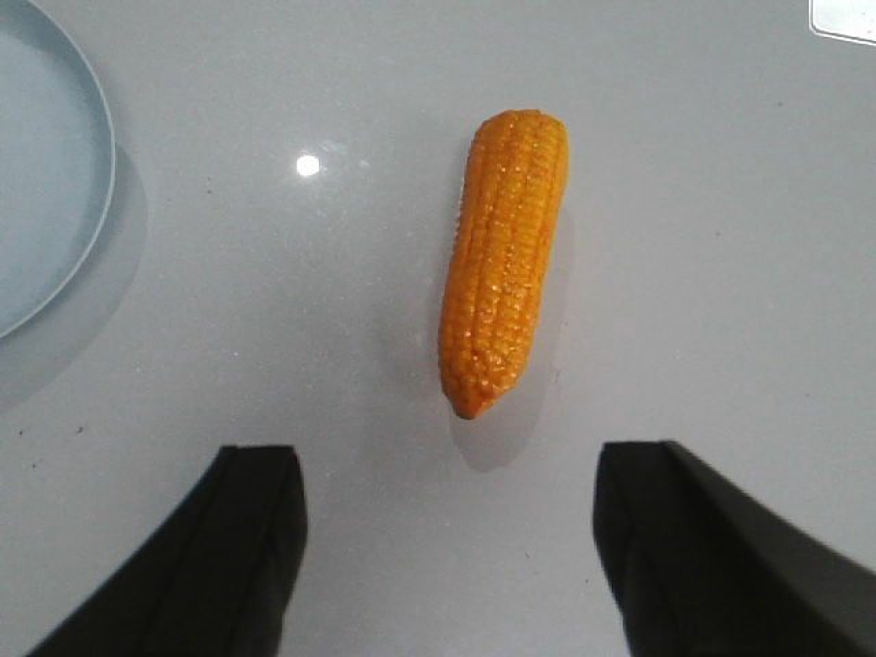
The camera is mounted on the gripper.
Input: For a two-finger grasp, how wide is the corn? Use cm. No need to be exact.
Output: 4 cm
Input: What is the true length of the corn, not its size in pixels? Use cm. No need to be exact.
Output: 13 cm
